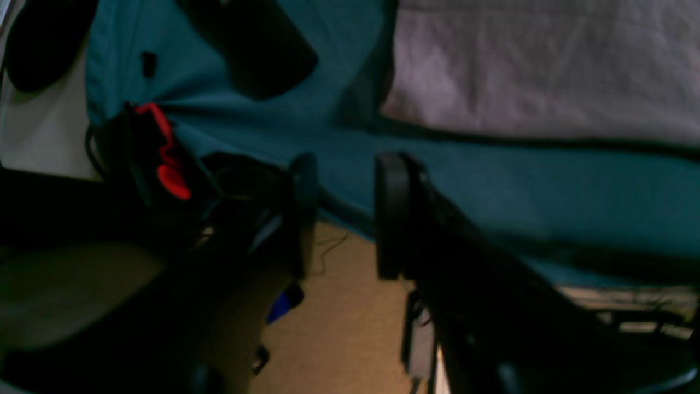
Measured from the camera, the point at column 252, row 98 is 20.0 centimetres away.
Relative to the camera, the point at column 666, row 123 sits at a depth of 16.3 centimetres.
Measured from the camera, the point at column 276, row 38 is 19.5 centimetres away.
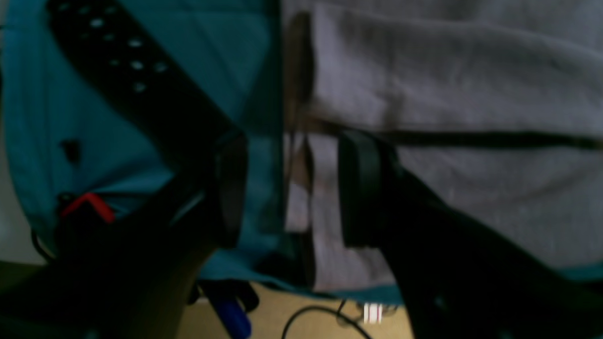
Measured from the camera, the point at column 326, row 171 is 17.8 centimetres away.
Relative to the camera, the point at column 333, row 287 sits at a depth of 16.7 centimetres.
Measured from the camera, the point at column 252, row 175 is 18.6 centimetres away.
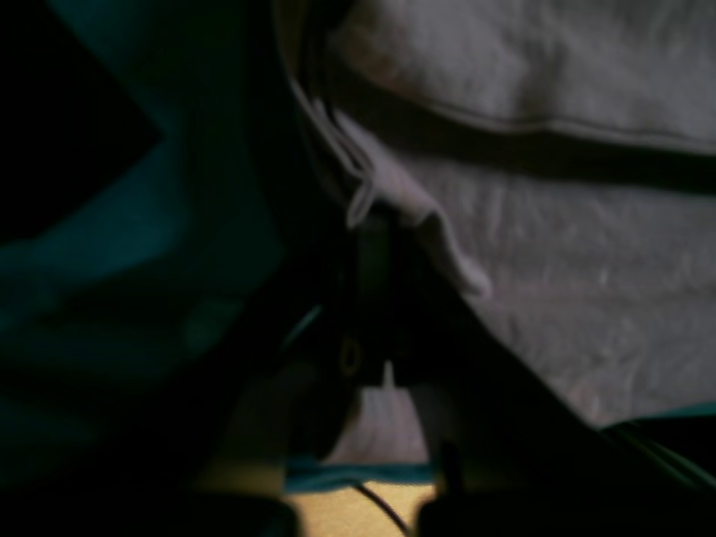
Measured from the camera, the point at column 189, row 259 is 10.3 centimetres away.
Relative to the camera, the point at column 570, row 355 sits at a depth of 12.6 centimetres.
Measured from the camera, the point at column 708, row 134 is 11.7 centimetres away.
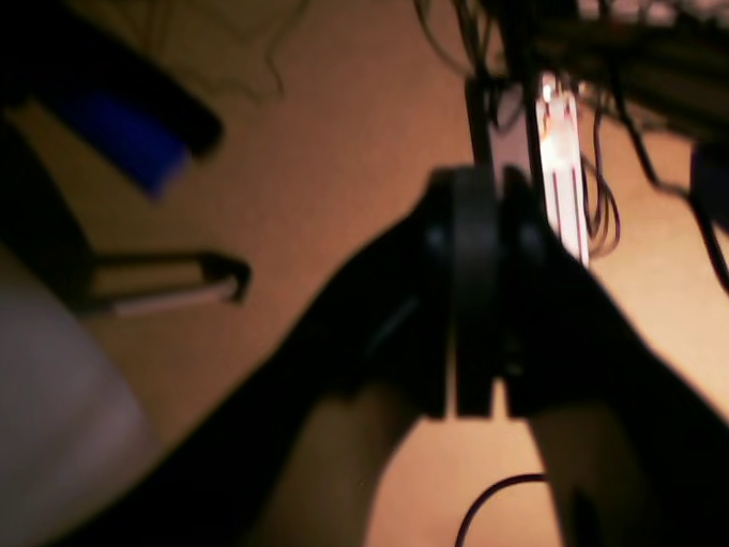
Measured from the camera, the point at column 325, row 245 is 94.6 centimetres away.
Relative to the camera, the point at column 165, row 371 sits at a depth of 106.2 centimetres.
Measured from the camera, the point at column 122, row 247 is 96.5 centimetres away.
